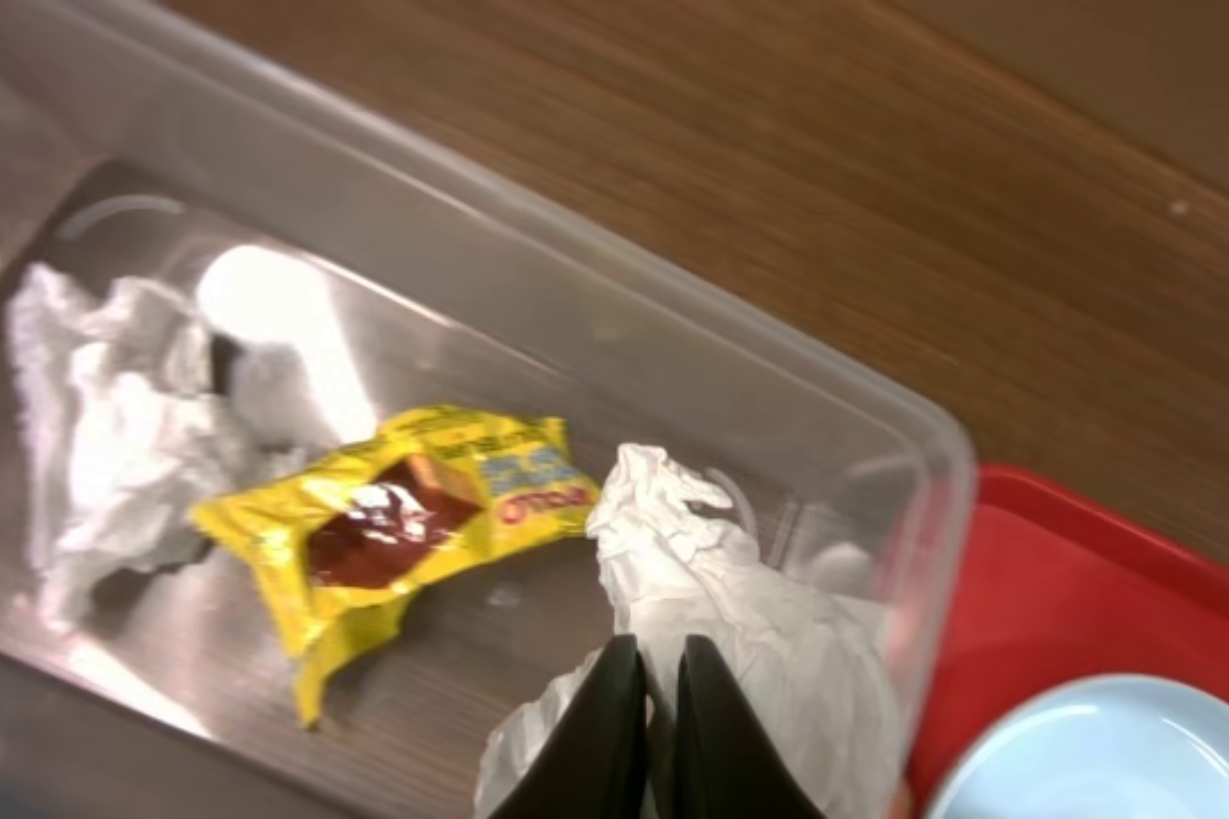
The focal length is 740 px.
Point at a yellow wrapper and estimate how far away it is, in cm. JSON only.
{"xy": [456, 490], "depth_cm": 21.7}
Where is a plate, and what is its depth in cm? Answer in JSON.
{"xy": [1125, 747], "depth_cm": 27.7}
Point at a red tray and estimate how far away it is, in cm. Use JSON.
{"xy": [1089, 599], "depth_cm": 29.4}
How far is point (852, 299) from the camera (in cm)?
31.0
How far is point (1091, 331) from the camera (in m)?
0.326
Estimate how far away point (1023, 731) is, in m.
0.271
